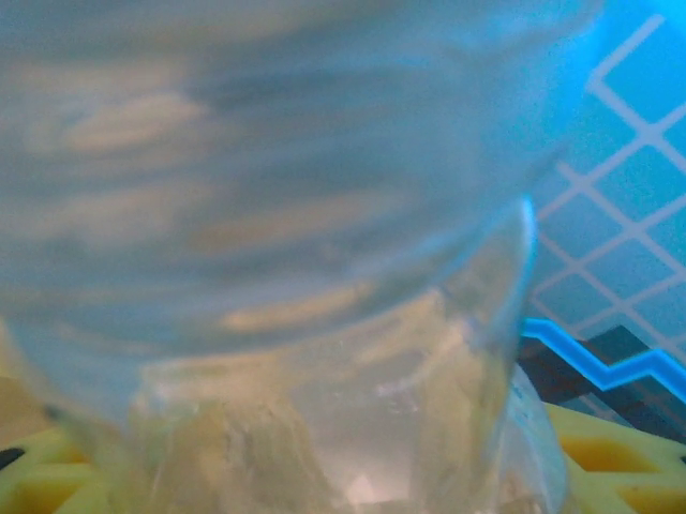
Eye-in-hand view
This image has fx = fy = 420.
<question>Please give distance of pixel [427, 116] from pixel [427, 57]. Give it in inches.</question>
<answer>About 0.8 inches</answer>
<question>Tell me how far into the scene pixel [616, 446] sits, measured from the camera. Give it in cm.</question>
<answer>About 6.7 centimetres</answer>
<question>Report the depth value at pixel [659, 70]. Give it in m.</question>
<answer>About 0.174 metres</answer>
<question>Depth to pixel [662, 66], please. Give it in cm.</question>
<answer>About 17.3 centimetres</answer>
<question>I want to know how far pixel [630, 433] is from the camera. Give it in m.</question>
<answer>About 0.068 metres</answer>
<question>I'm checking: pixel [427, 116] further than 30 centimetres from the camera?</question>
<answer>Nope</answer>
